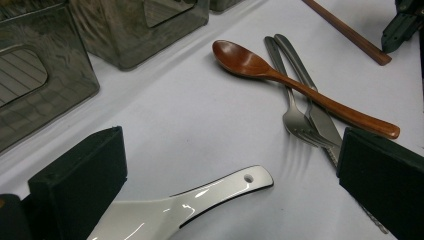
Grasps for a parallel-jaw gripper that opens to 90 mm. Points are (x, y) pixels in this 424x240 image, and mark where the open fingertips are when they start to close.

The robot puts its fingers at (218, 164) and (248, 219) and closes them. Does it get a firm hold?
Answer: Yes

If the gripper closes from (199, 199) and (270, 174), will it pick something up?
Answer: No

